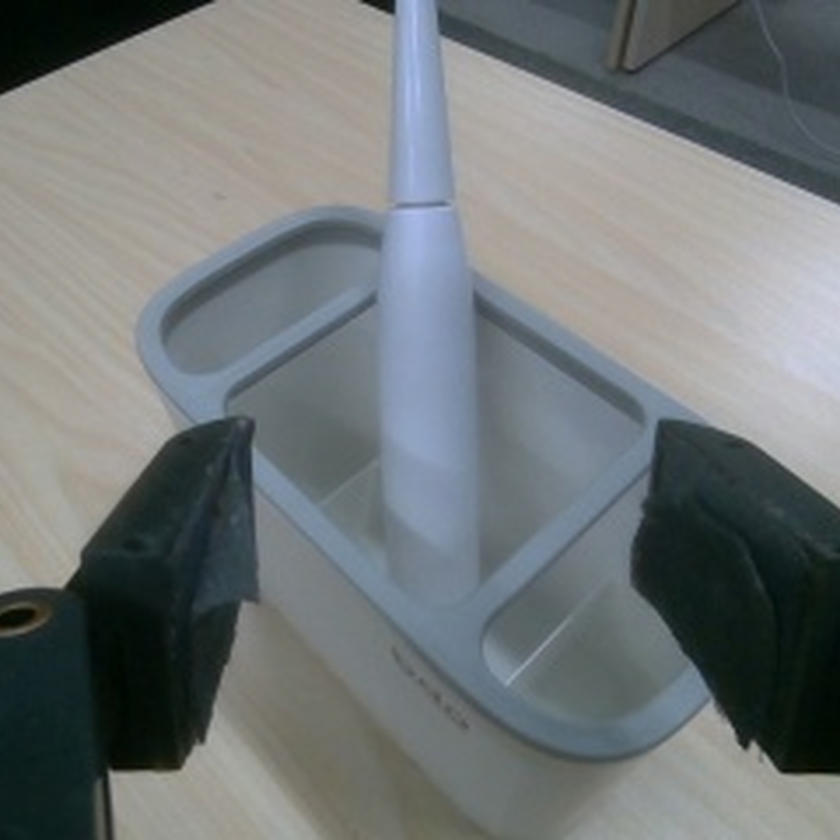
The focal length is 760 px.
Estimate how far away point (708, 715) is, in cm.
23.1
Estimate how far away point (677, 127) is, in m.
1.64
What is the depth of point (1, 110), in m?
0.46
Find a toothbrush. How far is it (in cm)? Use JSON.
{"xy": [425, 351], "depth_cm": 17.6}
